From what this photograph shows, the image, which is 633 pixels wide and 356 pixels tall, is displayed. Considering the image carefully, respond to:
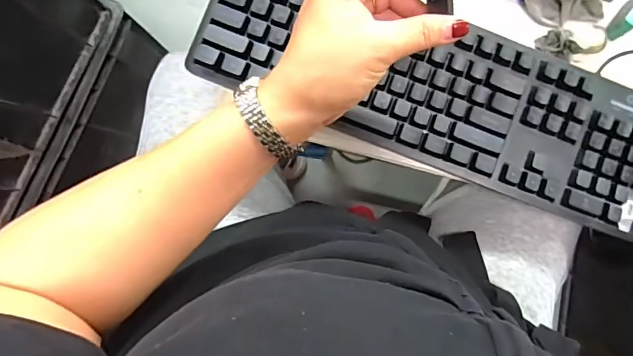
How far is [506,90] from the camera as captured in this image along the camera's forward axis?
37.7cm

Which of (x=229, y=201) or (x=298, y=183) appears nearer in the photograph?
(x=229, y=201)

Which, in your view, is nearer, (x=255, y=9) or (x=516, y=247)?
(x=255, y=9)

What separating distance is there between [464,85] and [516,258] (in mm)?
195

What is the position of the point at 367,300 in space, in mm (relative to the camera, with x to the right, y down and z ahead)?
(27, 61, 226)

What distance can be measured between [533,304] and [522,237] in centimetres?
7.2

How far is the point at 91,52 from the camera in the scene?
0.778 metres

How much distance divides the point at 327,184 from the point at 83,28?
1.937 ft

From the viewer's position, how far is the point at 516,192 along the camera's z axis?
1.287 feet

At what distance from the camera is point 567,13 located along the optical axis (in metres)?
0.396

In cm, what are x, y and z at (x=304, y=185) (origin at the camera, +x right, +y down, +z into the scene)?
(-2.4, 1.5, 111.7)

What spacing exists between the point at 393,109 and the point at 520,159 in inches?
5.08

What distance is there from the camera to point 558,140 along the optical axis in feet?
1.266

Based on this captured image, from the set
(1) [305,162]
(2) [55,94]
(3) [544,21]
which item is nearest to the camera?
(3) [544,21]

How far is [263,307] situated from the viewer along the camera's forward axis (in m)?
0.192

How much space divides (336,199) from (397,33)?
86.8cm

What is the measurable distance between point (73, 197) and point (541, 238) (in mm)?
407

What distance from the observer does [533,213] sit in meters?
0.443

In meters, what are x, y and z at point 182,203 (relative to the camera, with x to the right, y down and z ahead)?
(-0.076, 0.014, 0.278)

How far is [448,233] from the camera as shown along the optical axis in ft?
1.586

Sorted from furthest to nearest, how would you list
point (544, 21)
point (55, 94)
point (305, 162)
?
1. point (305, 162)
2. point (55, 94)
3. point (544, 21)

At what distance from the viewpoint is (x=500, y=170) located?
389 mm
